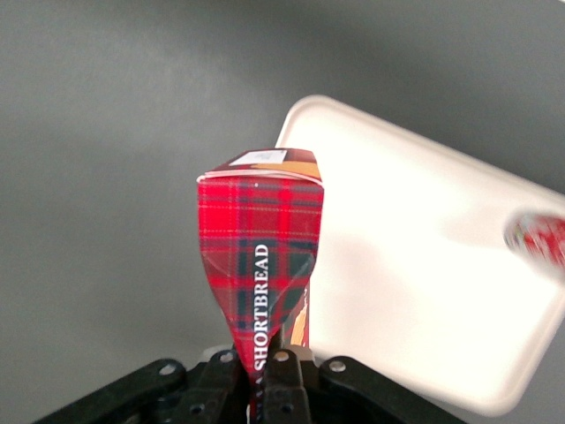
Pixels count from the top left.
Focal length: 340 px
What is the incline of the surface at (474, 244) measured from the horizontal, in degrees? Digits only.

1

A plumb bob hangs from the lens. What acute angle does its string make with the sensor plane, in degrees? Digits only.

82

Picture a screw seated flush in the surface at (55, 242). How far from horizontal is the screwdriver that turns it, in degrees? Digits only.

90

